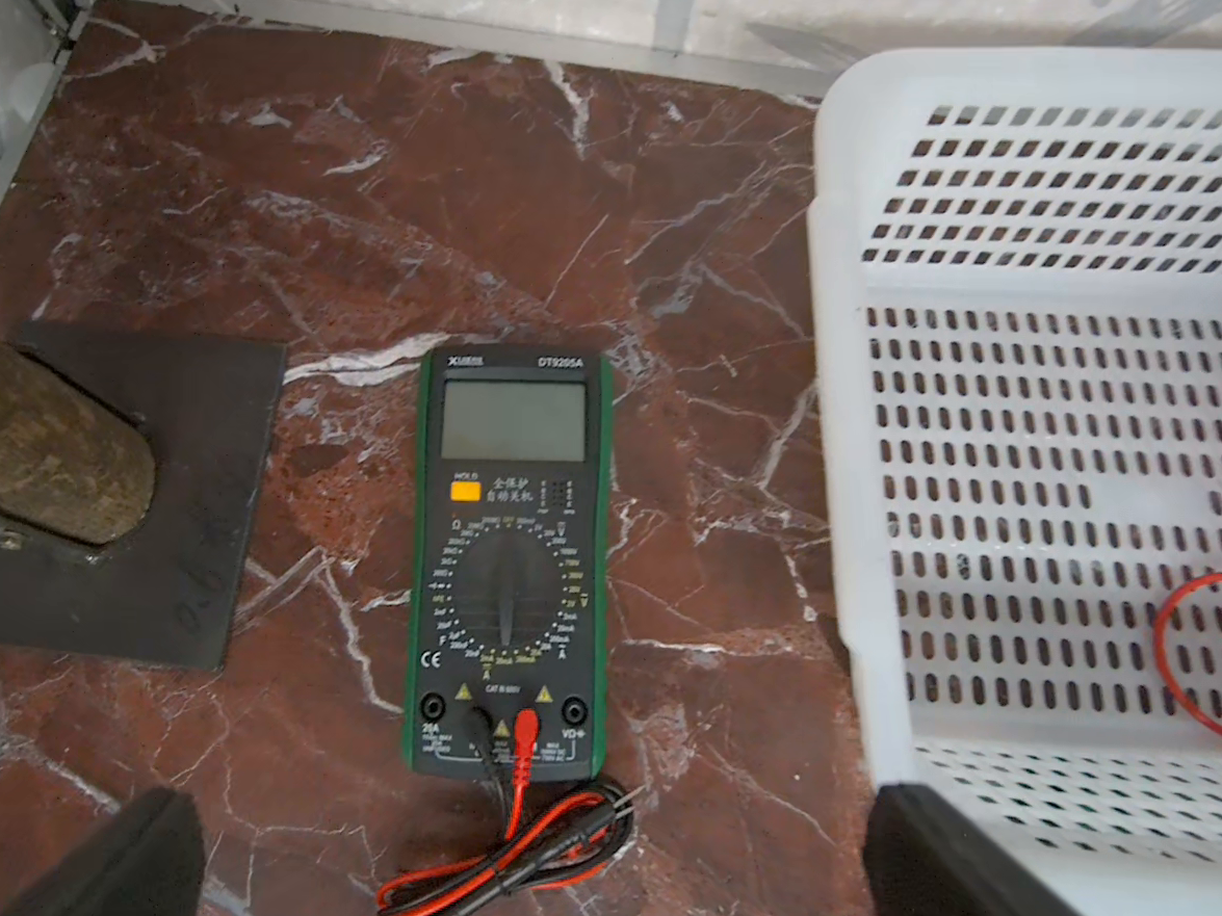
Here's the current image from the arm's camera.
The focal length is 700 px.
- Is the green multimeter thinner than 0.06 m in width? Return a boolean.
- False
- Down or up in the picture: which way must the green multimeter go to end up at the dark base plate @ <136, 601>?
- Down.
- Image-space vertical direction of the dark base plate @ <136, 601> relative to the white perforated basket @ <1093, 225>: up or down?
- Down.
